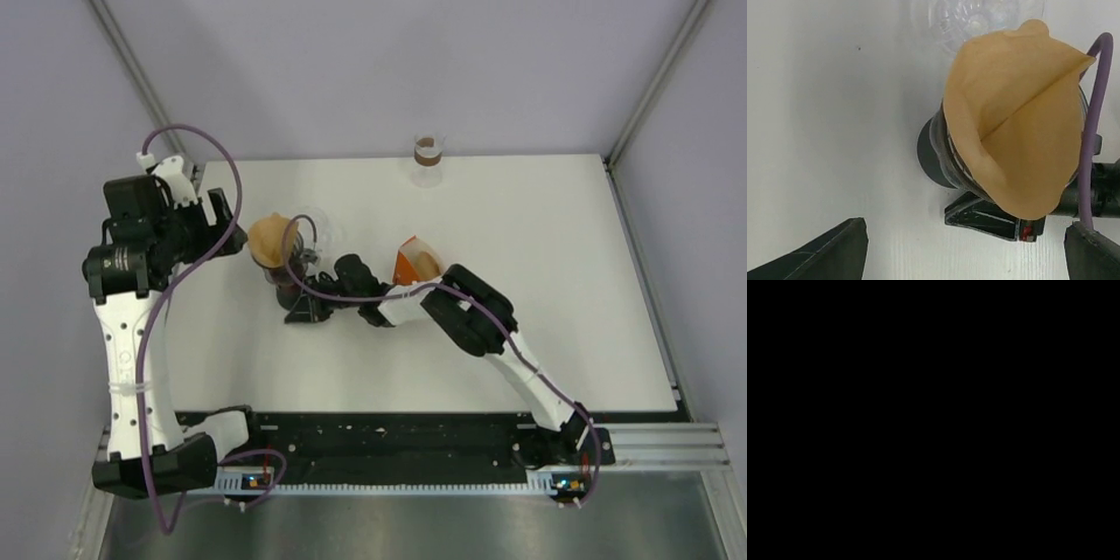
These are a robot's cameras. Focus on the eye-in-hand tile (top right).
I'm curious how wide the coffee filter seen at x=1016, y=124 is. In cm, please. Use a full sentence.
The coffee filter seen at x=1016, y=124 has a width of 8.7 centimetres.
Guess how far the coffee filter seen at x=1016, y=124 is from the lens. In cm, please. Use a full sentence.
The coffee filter seen at x=1016, y=124 lies at roughly 28.0 centimetres from the camera.
